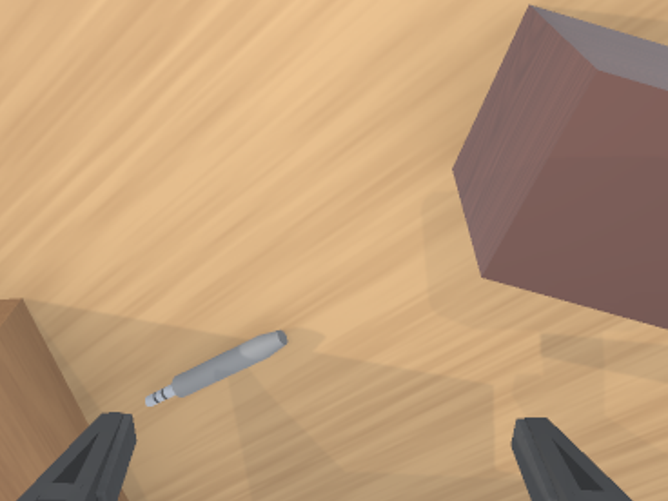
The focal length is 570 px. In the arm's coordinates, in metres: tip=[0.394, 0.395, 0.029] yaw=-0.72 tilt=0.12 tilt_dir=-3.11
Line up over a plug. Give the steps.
Plug: pixel (220, 367)
Where the gripper would land: (333, 290)
Gap right in the image ≈ -0.031 m
Gap up in the image ≈ -0.026 m
Image right, in the arm's axes = (cos(yaw), sin(yaw)) = (cos(-0.72), sin(-0.72)) = (0.752, -0.659)
Image up, in the arm's axes = (-sin(yaw), cos(yaw)) = (0.659, 0.752)
Move = gap right × image right + gap up × image up = -0.031 × (0.752, -0.659) + (-0.026) × (0.659, 0.752) = (-0.040, 0.001) m
Goal = tip + move = (0.394, 0.395) + (-0.040, 0.001) = (0.354, 0.396) m
Length of the move = √((-0.040)² + 0.001²) = 0.040 m
Lined up before moving (within 0.02 m)? 0.040 ≥ 0.02, so no
